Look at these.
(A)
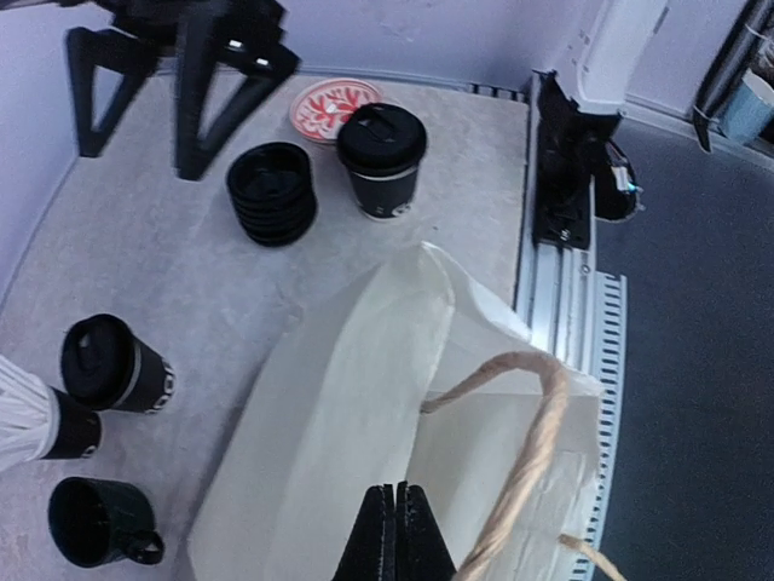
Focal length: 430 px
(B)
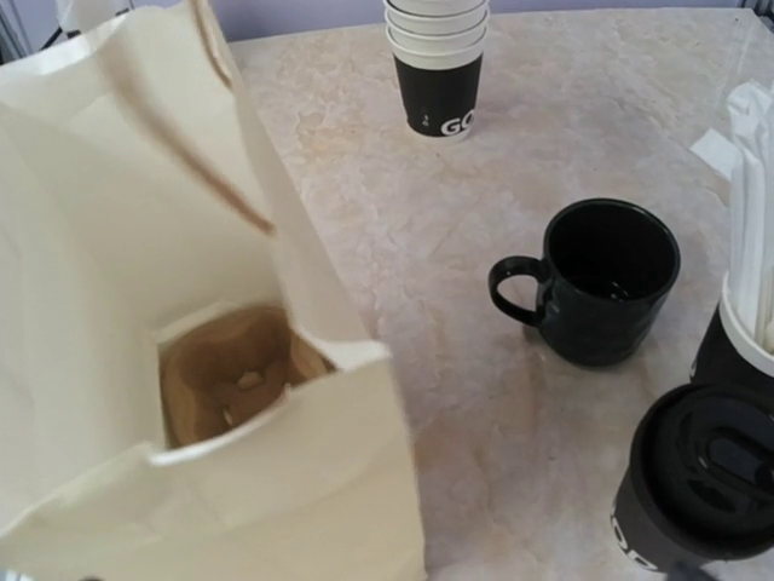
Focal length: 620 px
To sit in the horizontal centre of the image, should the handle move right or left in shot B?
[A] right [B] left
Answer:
[B]
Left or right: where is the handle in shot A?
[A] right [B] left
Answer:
[B]
